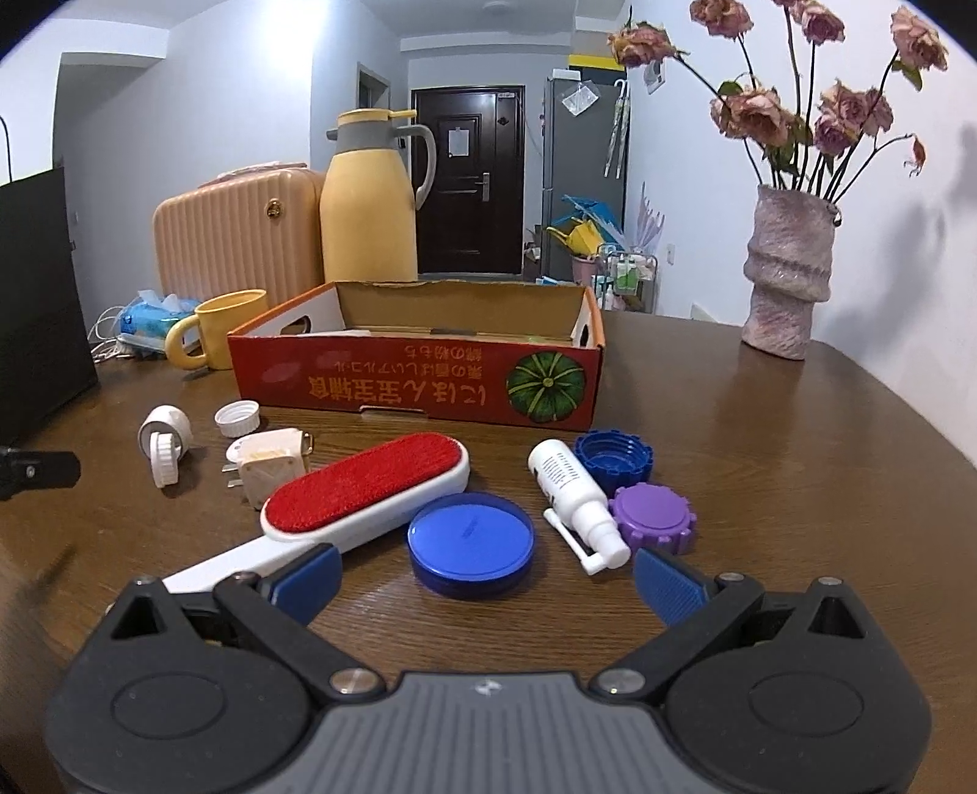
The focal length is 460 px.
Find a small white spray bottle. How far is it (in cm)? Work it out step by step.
Location: (571, 489)
Edges: (551, 526), (601, 489)
Apparent size = √((601 − 551)² + (526 − 489)²) = 62 px
Physical size ≈ 3.5 cm
Distance from the camera = focal length × physical size / apparent size = 460 × 3.5 / 62 = 26.0 cm
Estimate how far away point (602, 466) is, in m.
0.282
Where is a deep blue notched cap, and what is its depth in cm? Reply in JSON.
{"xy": [613, 458], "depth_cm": 28.9}
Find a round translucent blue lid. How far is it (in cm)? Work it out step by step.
Location: (470, 543)
Edges: (407, 545), (535, 545)
Apparent size = 535 − 407 = 128 px
Physical size ≈ 6.4 cm
Distance from the camera = focal length × physical size / apparent size = 460 × 6.4 / 128 = 23.0 cm
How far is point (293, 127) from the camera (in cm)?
212.5
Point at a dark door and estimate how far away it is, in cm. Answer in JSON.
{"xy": [468, 177], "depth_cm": 407.3}
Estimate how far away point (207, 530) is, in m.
0.242
